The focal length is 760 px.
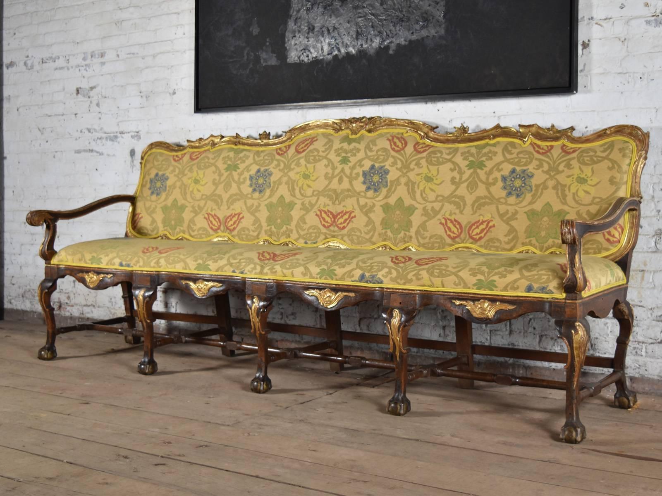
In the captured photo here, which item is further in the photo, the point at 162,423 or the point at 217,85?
the point at 217,85

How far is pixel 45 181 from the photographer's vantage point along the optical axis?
4.96m

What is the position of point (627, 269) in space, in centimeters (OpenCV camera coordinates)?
(114, 8, 293)

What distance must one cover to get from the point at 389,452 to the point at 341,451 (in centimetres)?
14

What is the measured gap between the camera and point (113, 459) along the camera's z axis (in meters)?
2.21

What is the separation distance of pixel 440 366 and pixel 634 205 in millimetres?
951

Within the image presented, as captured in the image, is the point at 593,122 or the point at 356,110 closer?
the point at 593,122

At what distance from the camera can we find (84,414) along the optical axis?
272 centimetres

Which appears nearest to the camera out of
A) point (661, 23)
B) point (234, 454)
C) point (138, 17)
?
point (234, 454)

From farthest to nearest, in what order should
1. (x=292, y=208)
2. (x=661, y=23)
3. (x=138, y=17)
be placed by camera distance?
(x=138, y=17), (x=292, y=208), (x=661, y=23)

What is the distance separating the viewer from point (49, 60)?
16.2ft

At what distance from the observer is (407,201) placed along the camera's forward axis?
336 cm

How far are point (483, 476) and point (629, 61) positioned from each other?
1930 millimetres

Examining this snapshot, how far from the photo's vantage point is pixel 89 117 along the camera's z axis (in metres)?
4.75

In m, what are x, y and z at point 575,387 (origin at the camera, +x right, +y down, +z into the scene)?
(0.80, 0.45, 2.49)

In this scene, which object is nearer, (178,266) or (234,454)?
(234,454)

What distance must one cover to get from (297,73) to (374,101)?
49 cm

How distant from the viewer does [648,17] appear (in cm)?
310

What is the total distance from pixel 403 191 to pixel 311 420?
46.4 inches

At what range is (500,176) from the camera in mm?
3194

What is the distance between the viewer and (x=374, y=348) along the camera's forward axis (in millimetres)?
3728

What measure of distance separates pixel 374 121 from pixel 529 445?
5.64 ft

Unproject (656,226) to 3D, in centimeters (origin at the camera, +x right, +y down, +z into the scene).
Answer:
(133, -9, 312)
